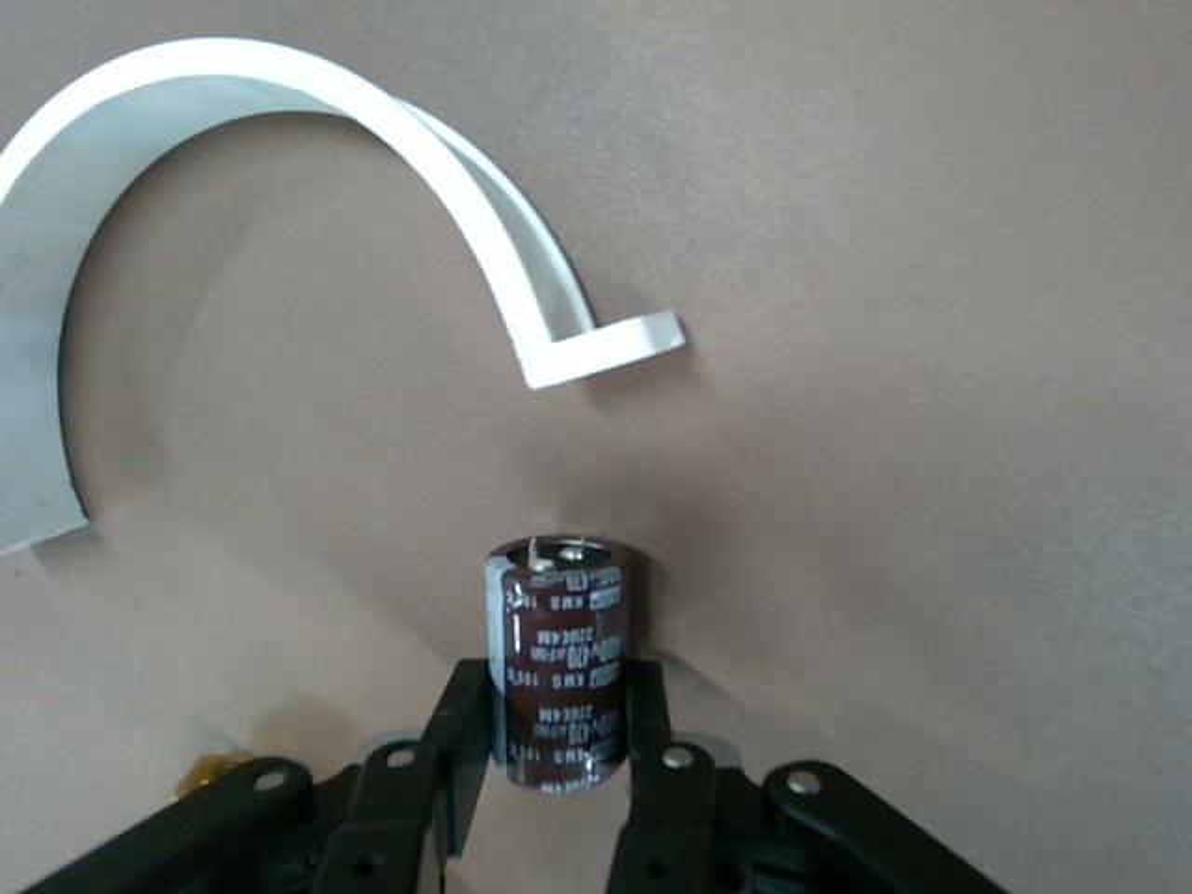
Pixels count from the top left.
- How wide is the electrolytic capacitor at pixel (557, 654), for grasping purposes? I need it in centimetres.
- roughly 2.8 centimetres
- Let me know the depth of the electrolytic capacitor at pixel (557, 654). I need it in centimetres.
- roughly 13.9 centimetres
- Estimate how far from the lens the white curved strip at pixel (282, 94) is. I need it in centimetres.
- roughly 15.3 centimetres
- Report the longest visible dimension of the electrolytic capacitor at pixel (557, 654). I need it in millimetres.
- roughly 51 millimetres
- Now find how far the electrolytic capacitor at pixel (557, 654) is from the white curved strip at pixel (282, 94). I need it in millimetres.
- roughly 131 millimetres
